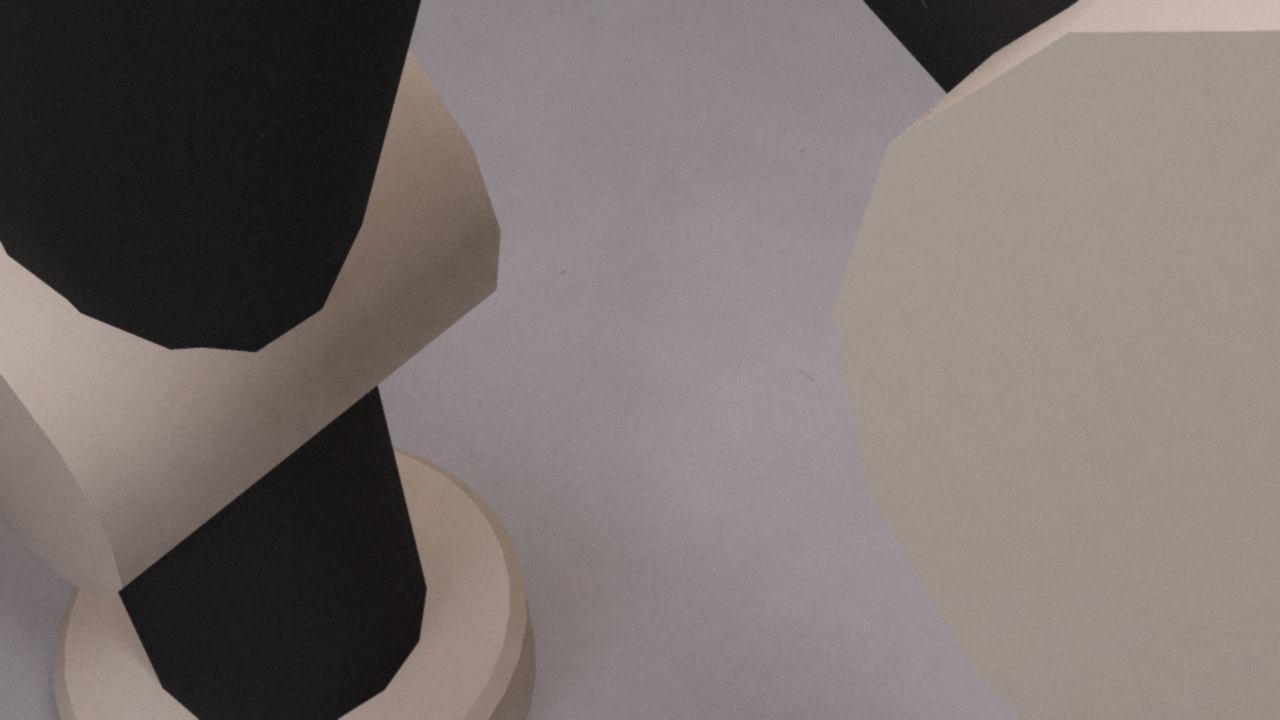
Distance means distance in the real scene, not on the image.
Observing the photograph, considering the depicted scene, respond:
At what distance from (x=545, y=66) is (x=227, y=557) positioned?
0.325 meters

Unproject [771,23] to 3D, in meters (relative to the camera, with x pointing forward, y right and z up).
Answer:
(0.694, 0.050, 0.128)

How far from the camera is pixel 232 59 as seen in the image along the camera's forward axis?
25.5cm

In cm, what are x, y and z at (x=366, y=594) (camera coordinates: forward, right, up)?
(43.8, -6.6, -5.6)

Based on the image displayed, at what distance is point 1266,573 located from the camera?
0.134 metres

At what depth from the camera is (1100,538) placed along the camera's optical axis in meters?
0.145

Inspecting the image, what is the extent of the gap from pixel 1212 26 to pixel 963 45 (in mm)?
36

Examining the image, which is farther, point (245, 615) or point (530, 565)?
point (530, 565)

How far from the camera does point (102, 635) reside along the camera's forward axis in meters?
0.481

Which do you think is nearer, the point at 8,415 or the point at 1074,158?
the point at 1074,158

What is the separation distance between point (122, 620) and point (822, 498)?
0.663ft

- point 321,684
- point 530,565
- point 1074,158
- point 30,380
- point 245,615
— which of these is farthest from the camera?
point 530,565

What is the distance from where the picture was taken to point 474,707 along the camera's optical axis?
0.461m

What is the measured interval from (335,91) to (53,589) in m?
0.306

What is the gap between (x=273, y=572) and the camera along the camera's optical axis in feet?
1.344

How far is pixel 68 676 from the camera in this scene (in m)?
0.473

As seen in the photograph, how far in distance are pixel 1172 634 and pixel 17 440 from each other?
0.828 ft

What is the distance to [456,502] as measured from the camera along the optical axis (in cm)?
50.4

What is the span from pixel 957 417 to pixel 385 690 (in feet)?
1.112

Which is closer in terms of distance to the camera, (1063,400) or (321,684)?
(1063,400)

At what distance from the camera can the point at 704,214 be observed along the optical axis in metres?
0.626

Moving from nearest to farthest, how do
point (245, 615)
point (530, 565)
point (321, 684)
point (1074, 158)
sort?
point (1074, 158), point (245, 615), point (321, 684), point (530, 565)

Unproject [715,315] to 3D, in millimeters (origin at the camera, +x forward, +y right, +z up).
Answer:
(594, 25, 14)
